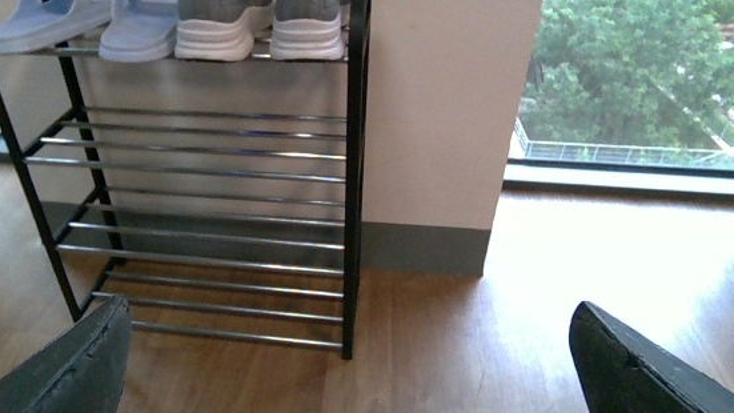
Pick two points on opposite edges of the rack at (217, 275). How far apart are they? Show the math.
Actual size ≈ 51.5 cm
Edges: (10, 152), (363, 167)
Size in the image = √((363 − 10)² + (167 − 152)²) = 353 px
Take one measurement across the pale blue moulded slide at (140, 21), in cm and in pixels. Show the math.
Actual size ≈ 8.3 cm
Edges: (111, 17), (176, 26)
Size in the image = √((176 − 111)² + (26 − 17)²) = 66 px
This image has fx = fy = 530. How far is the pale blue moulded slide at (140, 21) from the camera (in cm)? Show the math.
Depth = focal length × actual size / size in the image = 530 × 8.3 / 66 = 66.7 cm
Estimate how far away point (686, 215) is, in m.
1.22
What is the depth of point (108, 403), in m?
0.09
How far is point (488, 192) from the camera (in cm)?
95.2
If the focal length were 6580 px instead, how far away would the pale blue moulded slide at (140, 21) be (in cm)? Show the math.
Depth = focal length × actual size / size in the image = 6580 × 8.3 / 66 = 827.5 cm
